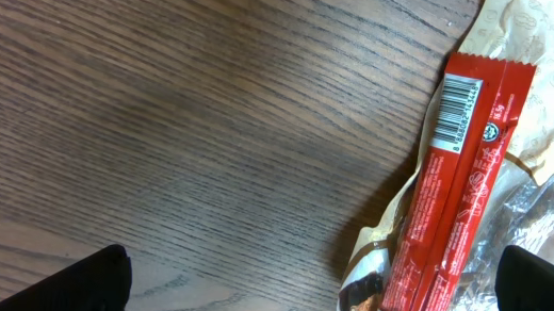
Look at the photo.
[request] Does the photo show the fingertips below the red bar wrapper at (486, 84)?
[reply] Yes.
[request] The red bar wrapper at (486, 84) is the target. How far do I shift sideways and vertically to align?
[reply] Right by 75 millimeters, then up by 31 millimeters.
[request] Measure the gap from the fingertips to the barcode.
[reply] 102 millimeters.
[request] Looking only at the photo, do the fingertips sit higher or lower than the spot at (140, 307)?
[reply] Higher.
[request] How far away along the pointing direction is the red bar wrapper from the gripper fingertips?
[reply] 69 millimeters.
